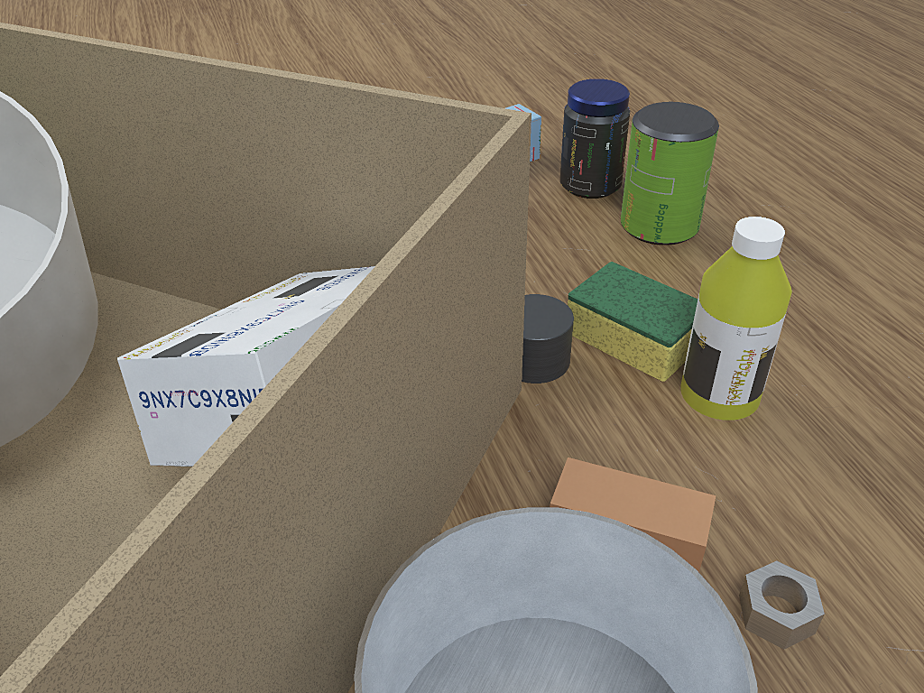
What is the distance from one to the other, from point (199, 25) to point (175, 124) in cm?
74.4

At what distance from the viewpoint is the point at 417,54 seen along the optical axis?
1148 millimetres

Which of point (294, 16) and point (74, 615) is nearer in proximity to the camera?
point (74, 615)

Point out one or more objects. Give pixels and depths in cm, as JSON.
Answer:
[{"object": "jar", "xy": [595, 138], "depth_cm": 79.7}, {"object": "sponge", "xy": [633, 319], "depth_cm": 63.0}]

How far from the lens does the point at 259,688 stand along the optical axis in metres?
0.35

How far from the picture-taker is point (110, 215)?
0.70 m

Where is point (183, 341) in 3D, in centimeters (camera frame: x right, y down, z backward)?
(-15.1, -0.3, -45.7)

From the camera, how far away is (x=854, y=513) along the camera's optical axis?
538 millimetres

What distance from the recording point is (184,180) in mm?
634

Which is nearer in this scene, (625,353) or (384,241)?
(384,241)

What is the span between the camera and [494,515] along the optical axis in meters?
0.42

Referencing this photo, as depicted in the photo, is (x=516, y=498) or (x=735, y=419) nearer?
(x=516, y=498)

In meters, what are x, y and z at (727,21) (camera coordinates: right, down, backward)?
(0.386, -0.473, -1.225)

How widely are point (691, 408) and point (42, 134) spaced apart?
0.45 m

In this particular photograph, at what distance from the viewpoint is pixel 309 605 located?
37.8cm

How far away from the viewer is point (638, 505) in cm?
49.3

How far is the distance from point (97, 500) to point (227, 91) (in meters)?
0.28

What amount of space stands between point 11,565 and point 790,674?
45.9cm
